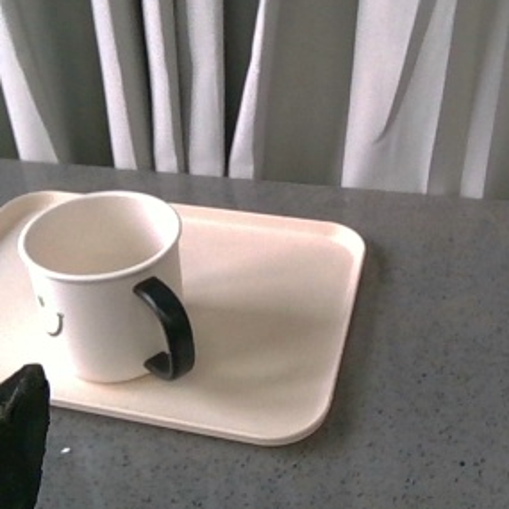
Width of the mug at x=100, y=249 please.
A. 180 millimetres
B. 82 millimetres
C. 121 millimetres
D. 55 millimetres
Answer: B
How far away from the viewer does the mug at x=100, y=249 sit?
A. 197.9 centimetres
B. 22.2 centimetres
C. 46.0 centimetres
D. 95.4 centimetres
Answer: C
